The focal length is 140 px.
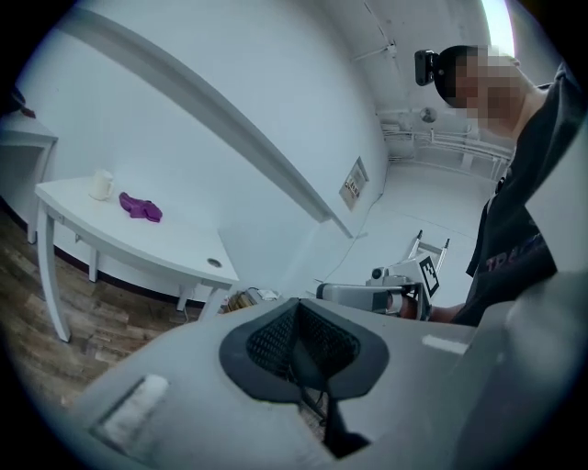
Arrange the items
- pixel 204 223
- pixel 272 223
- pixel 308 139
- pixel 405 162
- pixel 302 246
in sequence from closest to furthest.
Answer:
pixel 204 223 → pixel 308 139 → pixel 272 223 → pixel 302 246 → pixel 405 162

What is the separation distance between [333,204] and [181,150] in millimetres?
1352

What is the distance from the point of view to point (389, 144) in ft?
5.73

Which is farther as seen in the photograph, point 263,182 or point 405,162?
point 405,162

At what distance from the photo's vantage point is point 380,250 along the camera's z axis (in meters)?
1.69

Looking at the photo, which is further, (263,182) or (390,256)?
(390,256)

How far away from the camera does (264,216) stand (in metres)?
1.13

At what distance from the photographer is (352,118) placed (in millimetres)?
1169

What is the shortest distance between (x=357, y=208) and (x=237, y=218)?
4.861 feet

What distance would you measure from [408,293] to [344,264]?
1852 mm

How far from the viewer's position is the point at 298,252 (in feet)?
5.04

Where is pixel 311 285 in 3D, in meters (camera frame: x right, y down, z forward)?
(0.216, 0.724, 1.772)

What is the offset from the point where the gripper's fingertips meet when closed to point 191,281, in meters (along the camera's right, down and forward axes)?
(-0.384, 0.130, 0.308)

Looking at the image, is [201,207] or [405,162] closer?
[201,207]

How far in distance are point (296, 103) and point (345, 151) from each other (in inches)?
27.79

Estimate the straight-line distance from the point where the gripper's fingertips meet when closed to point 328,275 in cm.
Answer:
196.2

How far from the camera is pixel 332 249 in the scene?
179.4 cm

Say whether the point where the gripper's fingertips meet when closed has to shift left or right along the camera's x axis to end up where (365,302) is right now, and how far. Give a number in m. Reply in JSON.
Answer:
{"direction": "right", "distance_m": 0.069}

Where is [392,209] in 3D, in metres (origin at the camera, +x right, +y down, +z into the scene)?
(1.436, -0.311, 1.807)

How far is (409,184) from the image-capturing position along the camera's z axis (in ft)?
5.79

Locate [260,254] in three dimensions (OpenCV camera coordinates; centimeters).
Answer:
(-32.0, 21.9, 123.5)

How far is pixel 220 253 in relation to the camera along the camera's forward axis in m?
0.62

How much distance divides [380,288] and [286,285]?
153.3 centimetres

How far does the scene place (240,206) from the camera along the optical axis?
0.98 meters

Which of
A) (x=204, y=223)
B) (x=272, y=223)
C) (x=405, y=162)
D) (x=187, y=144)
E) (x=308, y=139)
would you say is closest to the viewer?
(x=187, y=144)

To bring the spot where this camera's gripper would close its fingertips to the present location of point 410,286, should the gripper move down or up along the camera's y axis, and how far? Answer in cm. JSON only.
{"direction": "down", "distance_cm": 2.1}

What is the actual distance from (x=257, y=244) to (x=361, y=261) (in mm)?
1389
